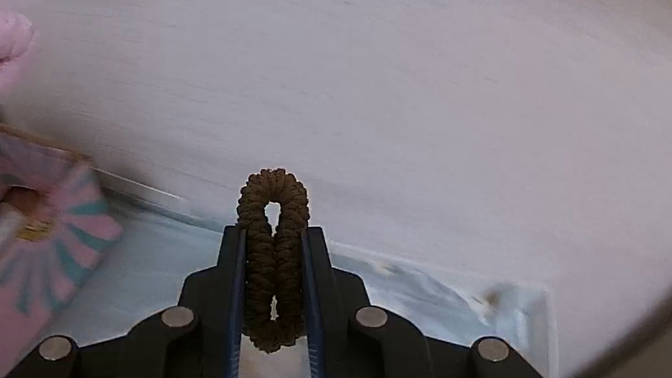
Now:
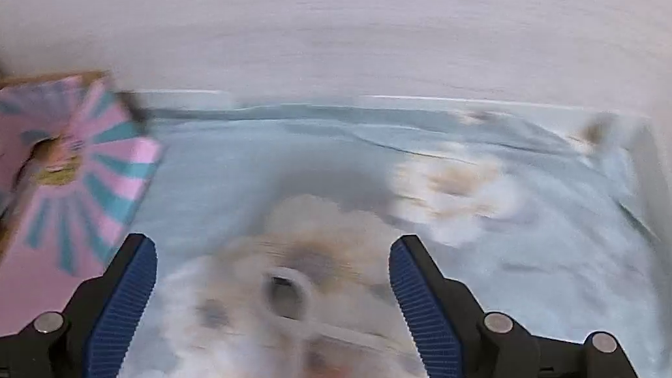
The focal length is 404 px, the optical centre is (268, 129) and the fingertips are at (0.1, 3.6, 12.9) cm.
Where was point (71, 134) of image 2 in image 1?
[51, 202]
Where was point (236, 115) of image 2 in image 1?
[189, 220]
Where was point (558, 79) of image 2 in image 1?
[466, 251]
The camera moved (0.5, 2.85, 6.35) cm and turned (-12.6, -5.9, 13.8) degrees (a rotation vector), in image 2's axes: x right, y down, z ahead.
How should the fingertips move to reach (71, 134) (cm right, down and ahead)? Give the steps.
Same point in image 1: (51, 202)
Lens distortion: too large to triangulate
Depth by eye ~ 28.3 cm
Right of the camera ~ -15.1 cm
Down from the camera ~ 0.4 cm
Offset = (right, down, depth) - fingertips = (-15.1, 0.4, 28.3) - (0.1, 3.6, 12.9) = (-15.2, -3.2, 15.4) cm
Would closing now pinch that exact spot? no
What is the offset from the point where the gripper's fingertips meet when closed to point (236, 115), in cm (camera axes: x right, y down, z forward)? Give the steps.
Same point in image 1: (189, 220)
Lens distortion: too large to triangulate
Depth by eye ~ 37.3 cm
Right of the camera = (x - centre x) * depth / focal length = (236 - 268) * 37.3 / 404 = -3.0 cm
Down from the camera = (y - centre y) * depth / focal length = (115 - 129) * 37.3 / 404 = -1.3 cm
Offset = (right, down, depth) - fingertips = (-3.0, -1.3, 37.3) - (0.1, 3.6, 12.9) = (-3.1, -4.9, 24.4) cm
Would closing now pinch that exact spot? no
